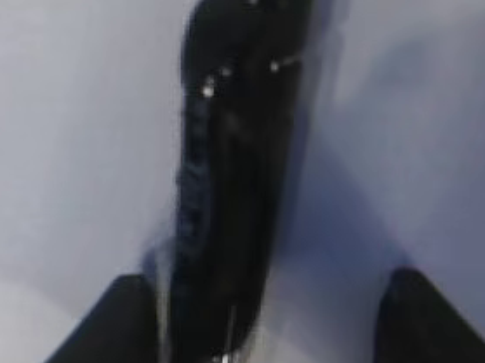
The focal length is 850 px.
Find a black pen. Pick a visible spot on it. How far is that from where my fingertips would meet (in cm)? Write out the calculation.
Where the fingertips would meet: at (261, 299), depth ≈ 12.1 cm
Black pen: at (249, 26), depth ≈ 9.9 cm
Ahead = object depth − fingertip depth = 9.9 − 12.1 = -2.2 cm
Right of the fingertips ≈ -0.1 cm
Down from the fingertips ≈ -3.6 cm
Distance = √(ahead² + right² + down²) = √((-2.2)² + (-0.1)² + (-3.6)²) = 4.2 cm
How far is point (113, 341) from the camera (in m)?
0.096
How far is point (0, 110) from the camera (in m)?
0.116
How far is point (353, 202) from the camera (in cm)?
11.5
